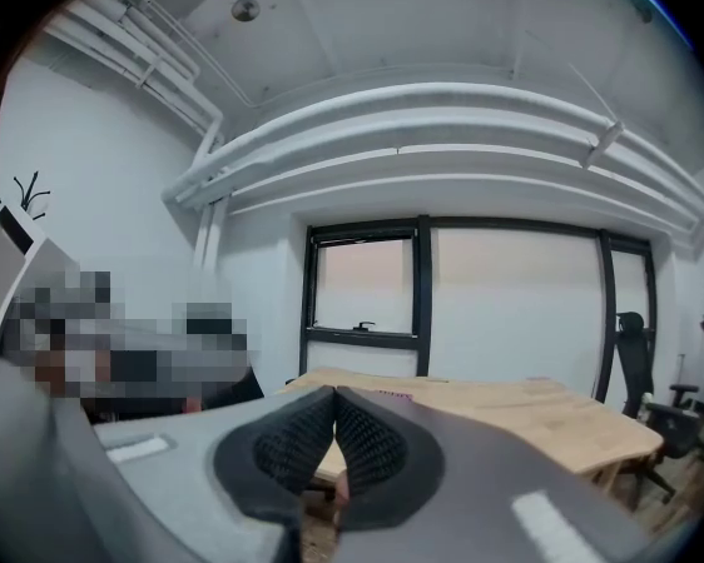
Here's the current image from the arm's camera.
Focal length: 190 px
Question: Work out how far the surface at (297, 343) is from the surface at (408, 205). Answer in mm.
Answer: About 1291 millimeters.

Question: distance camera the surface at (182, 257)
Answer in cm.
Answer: Estimated at 134.0 centimeters.

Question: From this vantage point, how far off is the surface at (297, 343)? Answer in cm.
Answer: It's about 138.5 centimeters away.

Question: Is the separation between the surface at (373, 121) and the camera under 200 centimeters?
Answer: yes

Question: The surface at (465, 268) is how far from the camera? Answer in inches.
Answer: Roughly 49.8 inches from the viewpoint.

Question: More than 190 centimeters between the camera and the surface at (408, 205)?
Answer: no

